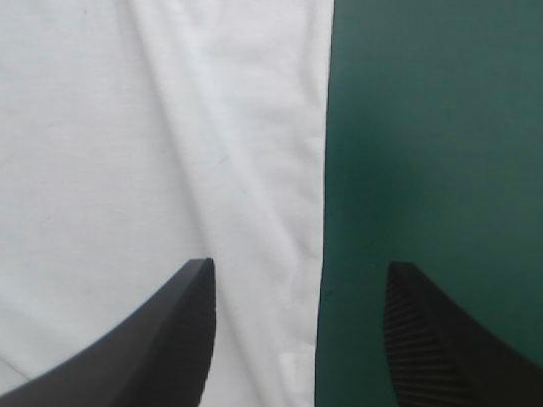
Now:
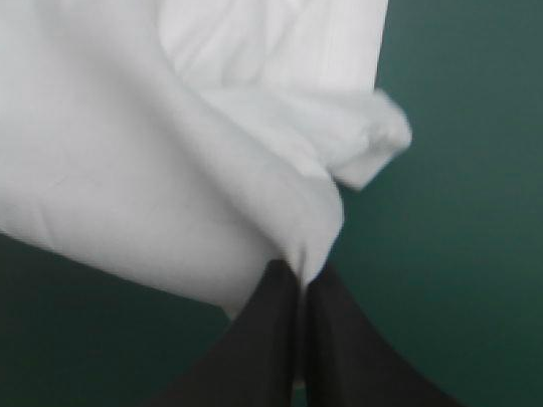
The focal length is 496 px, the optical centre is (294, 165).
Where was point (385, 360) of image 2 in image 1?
on the gripper
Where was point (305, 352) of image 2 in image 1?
on the gripper
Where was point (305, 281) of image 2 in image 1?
on the gripper
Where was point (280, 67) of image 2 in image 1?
out of view
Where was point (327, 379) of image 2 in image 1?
on the gripper
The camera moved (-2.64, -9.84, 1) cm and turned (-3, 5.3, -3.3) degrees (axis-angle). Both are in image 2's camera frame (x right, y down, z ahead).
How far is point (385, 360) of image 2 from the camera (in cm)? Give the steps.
Same point in image 1: it moves with the camera, so can't triangulate
Estimated depth ≈ 7.8 cm
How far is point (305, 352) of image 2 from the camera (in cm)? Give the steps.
Same point in image 1: it moves with the camera, so can't triangulate
Estimated depth ≈ 10.7 cm
